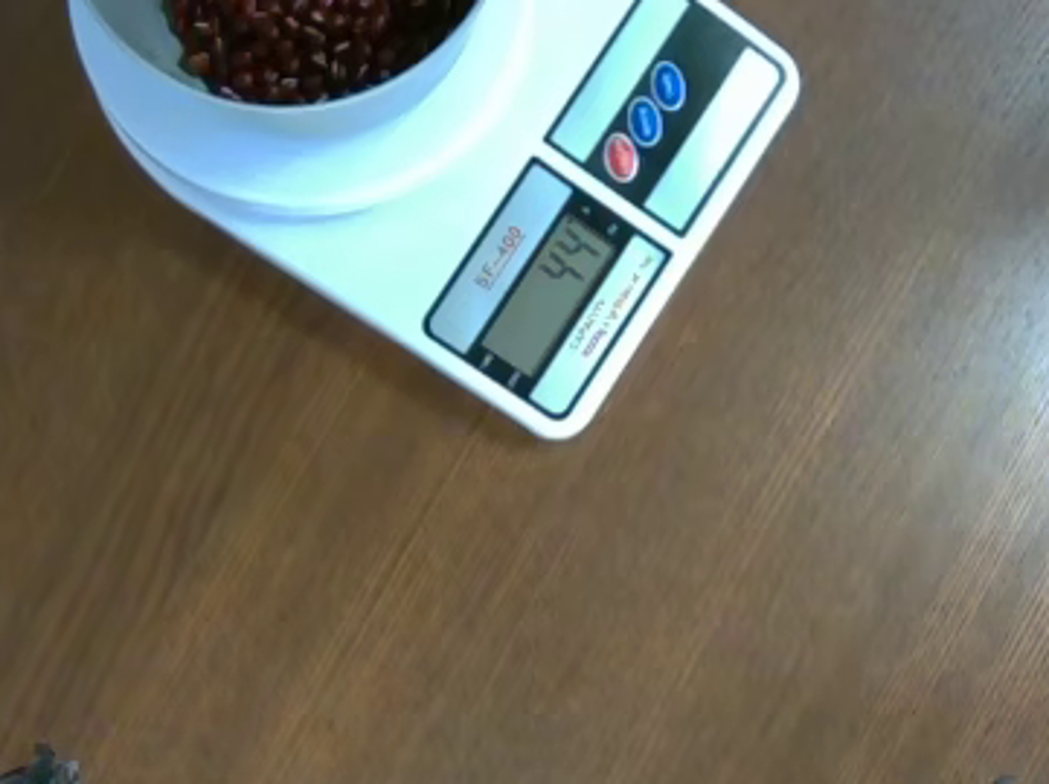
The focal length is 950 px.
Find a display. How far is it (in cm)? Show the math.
Location: (576, 251)
Edge pixels: (508, 360), (591, 230)
Apparent span = √((591 - 508)² + (360 - 230)²) = 154 px
Actual span ≈ 5.1 cm
Distance from the camera = focal length × actual span / apparent span = 950 × 5.1 / 154 = 31.5 cm
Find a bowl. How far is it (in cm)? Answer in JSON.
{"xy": [402, 88], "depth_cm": 25.1}
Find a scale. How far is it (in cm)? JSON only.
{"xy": [498, 222], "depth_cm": 30.5}
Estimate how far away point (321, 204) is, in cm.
28.9
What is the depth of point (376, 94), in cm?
24.5
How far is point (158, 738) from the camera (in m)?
0.32
